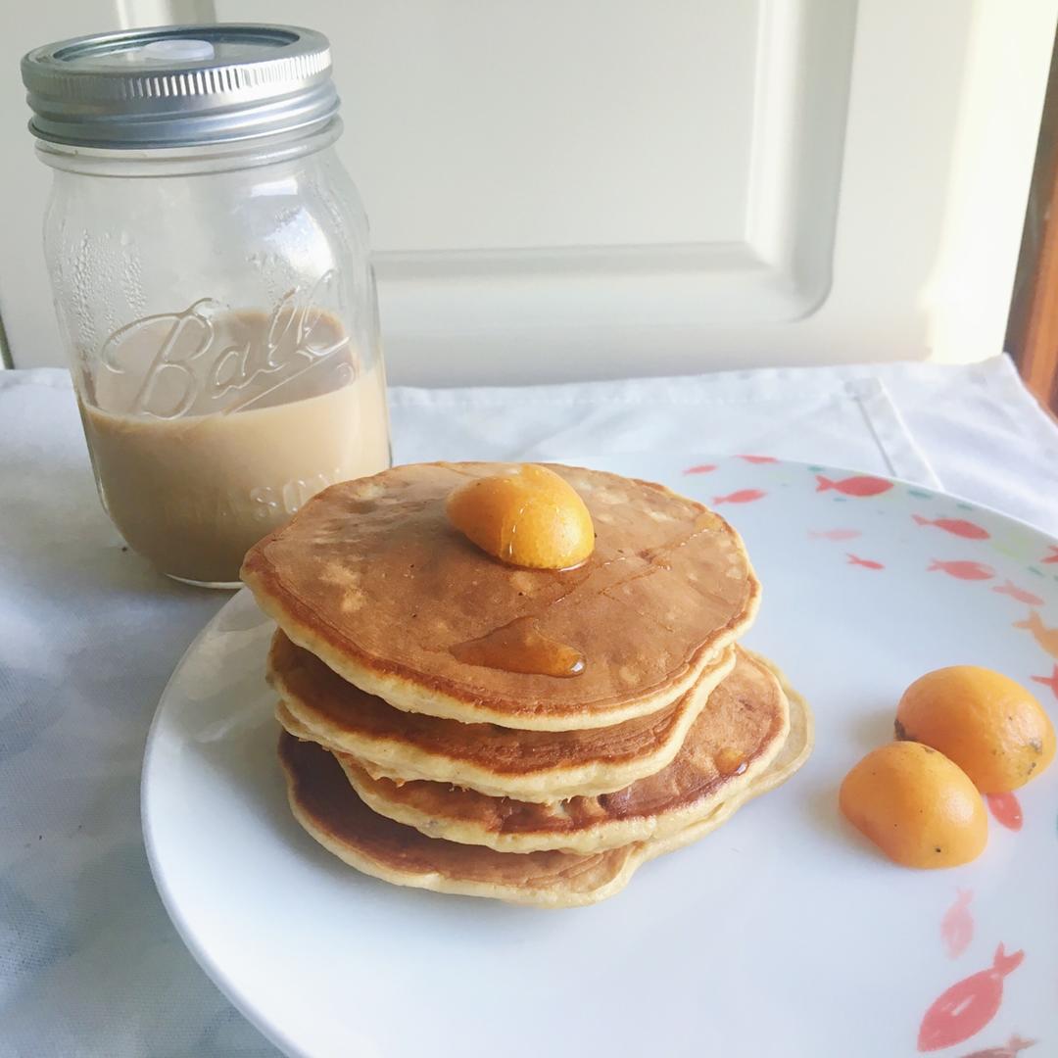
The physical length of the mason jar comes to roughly 14 cm.
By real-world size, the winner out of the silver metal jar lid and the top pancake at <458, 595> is the top pancake.
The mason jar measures 8 cm across.
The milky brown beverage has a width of 8 cm.
